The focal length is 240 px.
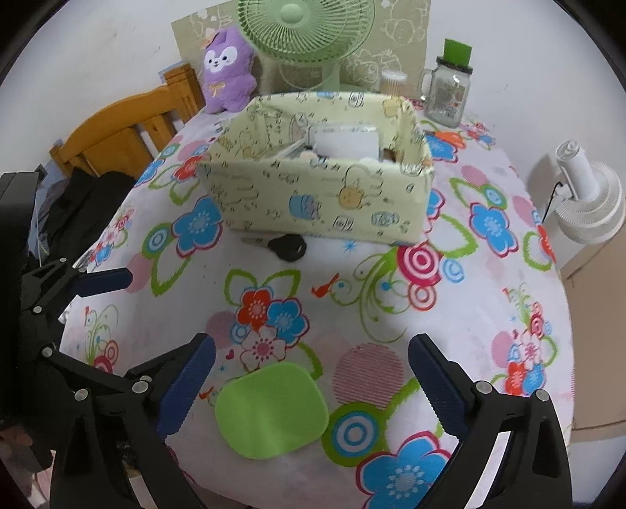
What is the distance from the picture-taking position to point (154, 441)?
4.1 centimetres

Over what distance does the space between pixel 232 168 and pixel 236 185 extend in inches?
0.75

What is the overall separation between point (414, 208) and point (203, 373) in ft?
0.600

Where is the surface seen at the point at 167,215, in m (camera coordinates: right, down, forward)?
(-0.202, -0.073, 0.290)

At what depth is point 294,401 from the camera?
168mm

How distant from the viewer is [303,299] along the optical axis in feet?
0.708

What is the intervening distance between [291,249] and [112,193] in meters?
0.850

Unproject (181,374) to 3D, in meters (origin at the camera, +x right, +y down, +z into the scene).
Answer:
(-0.049, 0.040, 0.075)

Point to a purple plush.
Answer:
(227, 66)

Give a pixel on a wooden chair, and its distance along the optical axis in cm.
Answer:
[125, 137], 55.2 cm

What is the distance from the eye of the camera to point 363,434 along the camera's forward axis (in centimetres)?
15.5

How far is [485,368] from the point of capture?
0.165 m

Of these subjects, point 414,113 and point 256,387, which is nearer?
point 256,387

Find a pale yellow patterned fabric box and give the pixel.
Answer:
(321,195)

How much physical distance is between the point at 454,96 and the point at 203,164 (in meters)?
0.433

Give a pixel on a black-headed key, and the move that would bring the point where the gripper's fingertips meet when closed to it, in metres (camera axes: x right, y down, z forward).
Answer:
(287, 246), offset (-0.025, -0.058, 0.112)

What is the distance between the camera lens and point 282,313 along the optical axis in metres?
0.212

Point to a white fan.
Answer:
[587, 195]

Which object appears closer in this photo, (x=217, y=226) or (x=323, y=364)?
(x=323, y=364)

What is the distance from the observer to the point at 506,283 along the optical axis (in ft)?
0.660

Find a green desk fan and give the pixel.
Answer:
(305, 35)

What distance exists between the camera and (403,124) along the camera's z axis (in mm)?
225

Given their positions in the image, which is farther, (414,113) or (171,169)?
(171,169)
